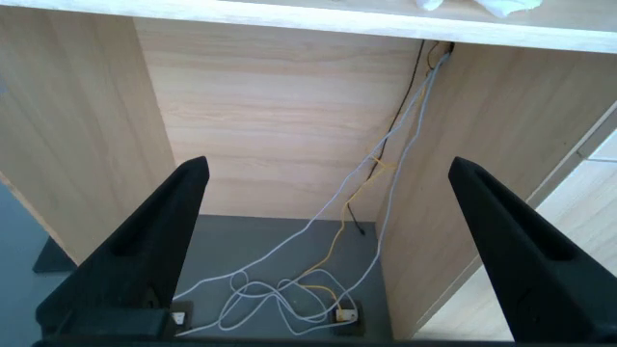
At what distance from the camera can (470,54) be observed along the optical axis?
69.0cm

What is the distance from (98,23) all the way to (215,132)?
1.349 feet

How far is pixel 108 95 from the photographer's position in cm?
69.4

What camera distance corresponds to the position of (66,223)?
0.595 meters

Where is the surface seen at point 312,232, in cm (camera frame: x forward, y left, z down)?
(125.5, -1.3, 21.0)

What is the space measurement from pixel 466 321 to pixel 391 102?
1.973 feet

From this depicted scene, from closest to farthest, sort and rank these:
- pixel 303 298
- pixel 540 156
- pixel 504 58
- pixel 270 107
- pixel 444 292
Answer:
pixel 540 156
pixel 504 58
pixel 444 292
pixel 270 107
pixel 303 298

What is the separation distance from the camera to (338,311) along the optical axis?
1.072 meters

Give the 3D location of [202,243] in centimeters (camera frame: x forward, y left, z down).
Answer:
(120.2, 39.4, 24.0)

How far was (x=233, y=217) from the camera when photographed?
4.205 ft

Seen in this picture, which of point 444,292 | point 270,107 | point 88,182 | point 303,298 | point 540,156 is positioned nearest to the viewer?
point 540,156

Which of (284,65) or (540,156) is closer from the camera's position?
(540,156)

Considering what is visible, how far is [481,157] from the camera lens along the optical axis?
0.631m

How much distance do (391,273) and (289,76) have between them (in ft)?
2.314

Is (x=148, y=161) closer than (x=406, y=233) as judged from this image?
Yes

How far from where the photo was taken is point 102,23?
66.6 centimetres

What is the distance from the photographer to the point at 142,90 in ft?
2.744

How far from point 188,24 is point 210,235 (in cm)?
73.8

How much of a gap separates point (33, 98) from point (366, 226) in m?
1.064

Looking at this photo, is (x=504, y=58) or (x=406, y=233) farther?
(x=406, y=233)

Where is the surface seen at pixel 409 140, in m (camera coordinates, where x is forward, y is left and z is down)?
(0.989, -0.302, -0.115)

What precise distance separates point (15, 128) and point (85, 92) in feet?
0.560

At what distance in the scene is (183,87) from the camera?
892 millimetres
